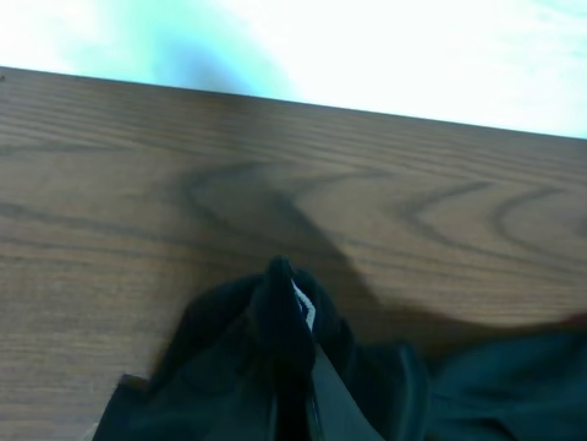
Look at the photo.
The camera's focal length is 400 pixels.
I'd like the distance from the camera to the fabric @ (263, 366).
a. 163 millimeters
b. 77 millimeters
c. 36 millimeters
b
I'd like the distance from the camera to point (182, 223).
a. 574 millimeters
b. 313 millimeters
b
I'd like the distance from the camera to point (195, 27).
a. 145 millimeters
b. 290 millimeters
b
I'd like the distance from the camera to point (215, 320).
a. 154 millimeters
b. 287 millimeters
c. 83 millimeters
b
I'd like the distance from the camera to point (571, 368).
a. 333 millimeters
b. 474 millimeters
a
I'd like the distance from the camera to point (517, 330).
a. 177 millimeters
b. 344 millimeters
b
